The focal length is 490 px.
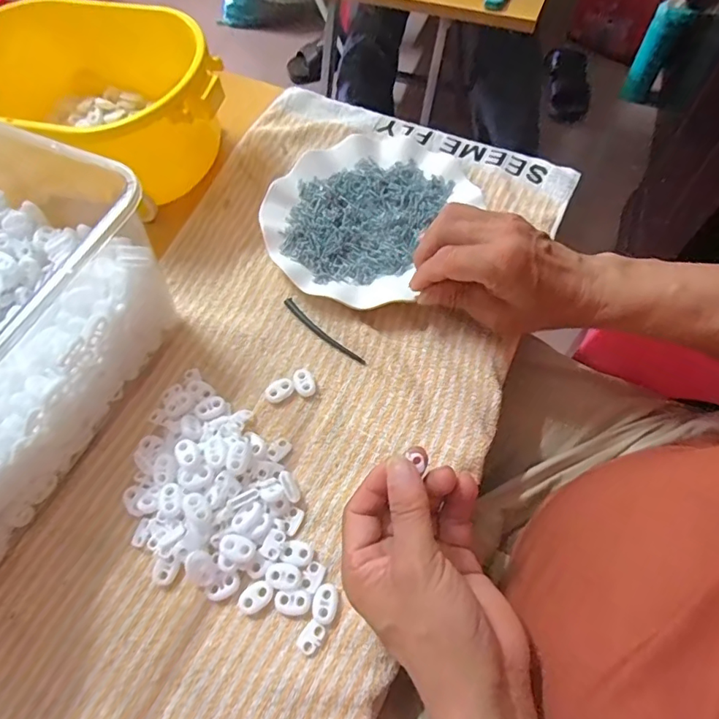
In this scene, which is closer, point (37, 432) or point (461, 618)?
point (461, 618)

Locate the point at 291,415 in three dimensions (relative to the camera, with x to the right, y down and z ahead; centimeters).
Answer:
(-5.1, 4.2, 37.0)

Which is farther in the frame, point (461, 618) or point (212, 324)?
point (212, 324)

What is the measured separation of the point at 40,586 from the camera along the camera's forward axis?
327 millimetres

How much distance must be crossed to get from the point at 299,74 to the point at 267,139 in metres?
0.977

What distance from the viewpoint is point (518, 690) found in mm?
240

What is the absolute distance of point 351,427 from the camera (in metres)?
0.363

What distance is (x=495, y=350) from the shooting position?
38.0 centimetres

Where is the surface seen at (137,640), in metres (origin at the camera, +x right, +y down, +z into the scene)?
(-0.139, 0.176, 0.310)

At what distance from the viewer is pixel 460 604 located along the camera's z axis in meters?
0.241

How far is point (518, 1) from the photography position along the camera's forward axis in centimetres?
59.8

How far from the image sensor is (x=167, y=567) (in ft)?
1.052

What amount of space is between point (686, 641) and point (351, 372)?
0.823 ft

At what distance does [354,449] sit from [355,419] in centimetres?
2.3

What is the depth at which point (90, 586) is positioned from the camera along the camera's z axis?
325 mm

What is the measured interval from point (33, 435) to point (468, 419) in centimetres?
28.3

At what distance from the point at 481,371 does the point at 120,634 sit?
30.1 centimetres

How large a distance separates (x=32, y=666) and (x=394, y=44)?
117.2cm

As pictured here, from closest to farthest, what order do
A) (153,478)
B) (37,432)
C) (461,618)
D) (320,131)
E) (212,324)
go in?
(461,618), (37,432), (153,478), (212,324), (320,131)

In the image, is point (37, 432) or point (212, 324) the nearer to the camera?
point (37, 432)

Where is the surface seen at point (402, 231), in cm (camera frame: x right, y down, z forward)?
(3.7, -11.0, 42.8)

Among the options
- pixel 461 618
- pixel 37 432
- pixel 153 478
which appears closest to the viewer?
pixel 461 618

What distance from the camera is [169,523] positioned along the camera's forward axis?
327mm
